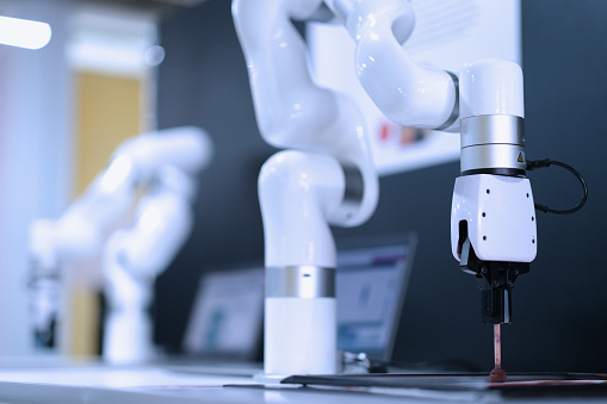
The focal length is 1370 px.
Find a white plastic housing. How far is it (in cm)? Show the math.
Position in the image: (299, 207)
Edges: (297, 265), (301, 151)
Size in the image = sqrt((301 - 297)^2 + (265 - 151)^2) = 114 px
True size ≈ 16.8 cm
Depth = focal length * true size / size in the image = 1370 * 16.8 / 114 = 201.9 cm
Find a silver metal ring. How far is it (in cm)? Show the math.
Position in the image: (299, 281)
Edges: (266, 281), (334, 283)
Size in the image = sqrt((334 - 266)^2 + (283 - 281)^2) = 68 px
True size ≈ 10.0 cm
Depth = focal length * true size / size in the image = 1370 * 10.0 / 68 = 201.5 cm
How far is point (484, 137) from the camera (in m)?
1.752
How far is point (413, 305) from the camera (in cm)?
262.4
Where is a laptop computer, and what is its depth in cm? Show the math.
Position in the image: (372, 292)
Edges: (363, 352), (382, 236)
Size in the image = sqrt((382 - 363)^2 + (352 - 236)^2) = 118 px
True size ≈ 22.4 cm
Depth = focal length * true size / size in the image = 1370 * 22.4 / 118 = 260.1 cm
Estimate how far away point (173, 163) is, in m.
3.318
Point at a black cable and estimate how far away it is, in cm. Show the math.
Position in the image: (568, 168)
Edges: (539, 160), (578, 209)
Size in the image = sqrt((578 - 539)^2 + (209 - 160)^2) = 63 px
True size ≈ 8.2 cm
Depth = focal length * true size / size in the image = 1370 * 8.2 / 63 = 178.3 cm
